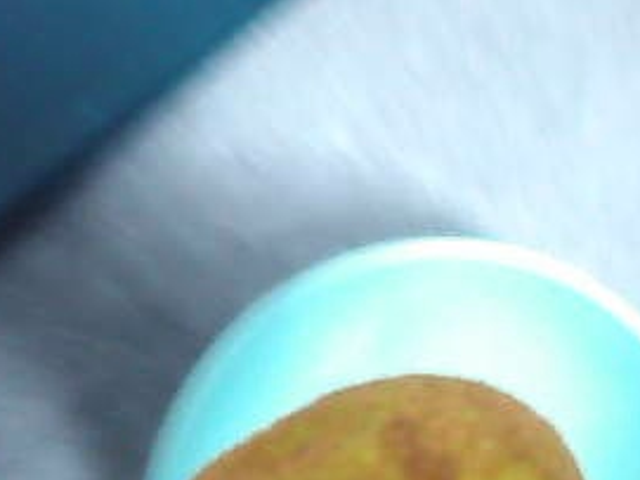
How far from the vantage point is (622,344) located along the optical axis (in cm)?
24.1

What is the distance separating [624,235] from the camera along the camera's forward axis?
0.956ft

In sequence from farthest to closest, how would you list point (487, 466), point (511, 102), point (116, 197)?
point (511, 102)
point (116, 197)
point (487, 466)

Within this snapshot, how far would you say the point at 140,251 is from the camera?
27.4cm

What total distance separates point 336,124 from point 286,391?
0.078 metres

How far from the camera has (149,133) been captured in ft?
0.930

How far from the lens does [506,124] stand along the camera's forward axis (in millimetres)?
297

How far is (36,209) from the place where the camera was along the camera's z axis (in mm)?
274

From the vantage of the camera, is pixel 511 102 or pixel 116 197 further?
pixel 511 102

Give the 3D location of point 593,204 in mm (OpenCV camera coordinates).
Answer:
(76, -10, 293)

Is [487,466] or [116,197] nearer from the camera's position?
[487,466]

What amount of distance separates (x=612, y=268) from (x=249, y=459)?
0.668 ft

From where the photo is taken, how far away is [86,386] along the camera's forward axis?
10.36 inches

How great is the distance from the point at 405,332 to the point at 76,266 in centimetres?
8.3

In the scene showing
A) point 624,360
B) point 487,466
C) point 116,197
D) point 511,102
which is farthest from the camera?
point 511,102

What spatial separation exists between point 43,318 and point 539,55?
153 millimetres

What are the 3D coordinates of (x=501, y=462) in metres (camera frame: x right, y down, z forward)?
(0.017, 0.021, 0.101)

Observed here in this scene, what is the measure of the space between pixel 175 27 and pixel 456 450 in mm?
209

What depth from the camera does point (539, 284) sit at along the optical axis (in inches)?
9.90

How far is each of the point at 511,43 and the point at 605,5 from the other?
0.032 m

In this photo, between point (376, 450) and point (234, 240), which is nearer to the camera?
point (376, 450)

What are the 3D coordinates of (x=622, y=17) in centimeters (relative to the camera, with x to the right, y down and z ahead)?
(8.8, -6.5, 31.1)

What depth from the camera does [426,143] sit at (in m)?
0.292
